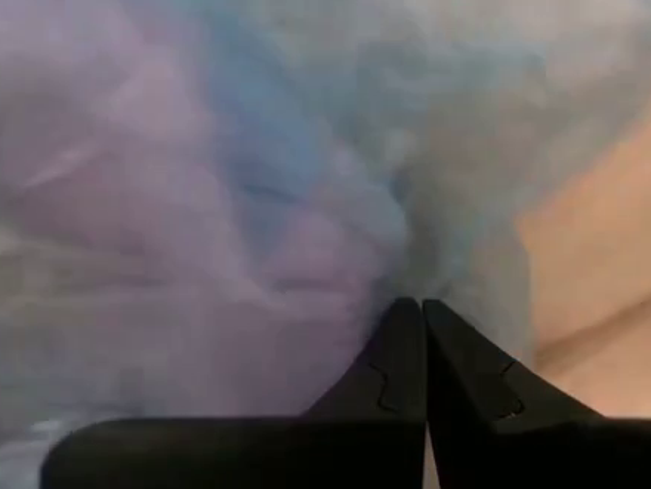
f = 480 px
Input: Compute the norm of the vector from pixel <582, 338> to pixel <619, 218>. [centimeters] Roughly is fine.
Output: 5 centimetres
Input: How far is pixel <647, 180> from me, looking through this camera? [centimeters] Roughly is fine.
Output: 15 centimetres
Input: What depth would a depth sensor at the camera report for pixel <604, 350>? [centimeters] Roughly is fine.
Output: 17 centimetres
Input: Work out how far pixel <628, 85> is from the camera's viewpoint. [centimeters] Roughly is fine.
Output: 14 centimetres
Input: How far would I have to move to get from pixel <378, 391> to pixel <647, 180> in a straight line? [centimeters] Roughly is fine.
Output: 14 centimetres
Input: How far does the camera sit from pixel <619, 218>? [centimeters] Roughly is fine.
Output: 16 centimetres
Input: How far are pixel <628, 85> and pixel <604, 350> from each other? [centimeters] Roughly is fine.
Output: 10 centimetres
